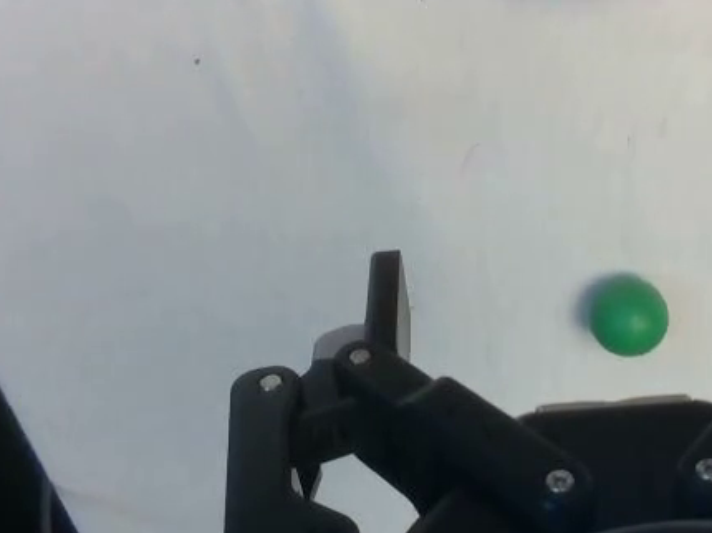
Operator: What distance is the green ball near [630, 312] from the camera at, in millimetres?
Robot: That's 543 millimetres.
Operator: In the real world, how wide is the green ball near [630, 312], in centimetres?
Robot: My estimate is 4.2 centimetres.
